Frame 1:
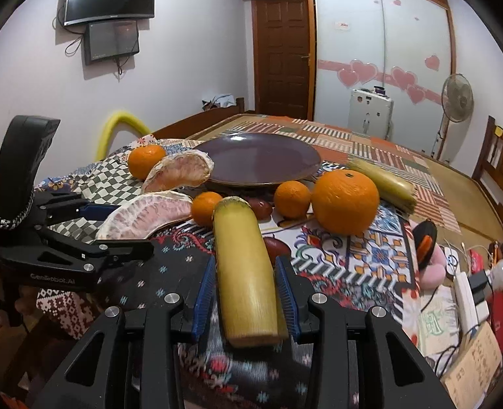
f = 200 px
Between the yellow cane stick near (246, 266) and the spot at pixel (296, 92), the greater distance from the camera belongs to the spot at pixel (296, 92).
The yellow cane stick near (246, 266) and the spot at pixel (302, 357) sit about 0.069 m from each other.
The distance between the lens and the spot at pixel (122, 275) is 0.136 m.
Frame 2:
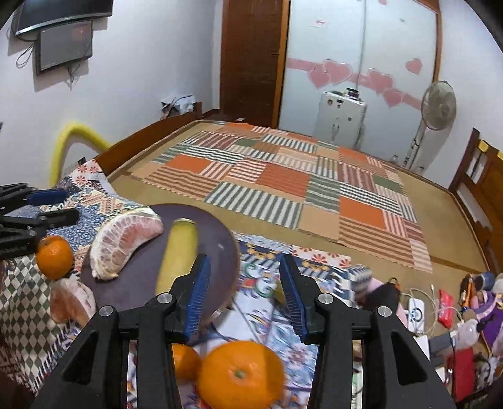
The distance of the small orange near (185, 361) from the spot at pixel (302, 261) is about 0.179 m.
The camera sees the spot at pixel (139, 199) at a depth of 0.596 m.
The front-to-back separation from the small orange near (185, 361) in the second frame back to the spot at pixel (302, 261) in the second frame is 0.128 m.
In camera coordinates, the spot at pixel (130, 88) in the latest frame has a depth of 1.209 m.
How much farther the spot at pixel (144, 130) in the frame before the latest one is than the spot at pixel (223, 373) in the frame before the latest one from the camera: 1.230 m.
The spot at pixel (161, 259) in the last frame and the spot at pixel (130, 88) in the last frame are 1.642 m apart.
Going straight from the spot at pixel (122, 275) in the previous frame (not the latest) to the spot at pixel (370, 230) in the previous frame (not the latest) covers 0.239 m.
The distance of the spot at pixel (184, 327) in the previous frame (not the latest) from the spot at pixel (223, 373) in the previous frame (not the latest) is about 0.057 m.
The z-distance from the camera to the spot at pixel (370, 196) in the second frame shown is 0.712 m.
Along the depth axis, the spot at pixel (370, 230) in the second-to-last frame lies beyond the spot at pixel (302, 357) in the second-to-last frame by 0.091 m.
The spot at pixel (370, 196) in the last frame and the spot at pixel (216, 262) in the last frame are 0.722 m apart.
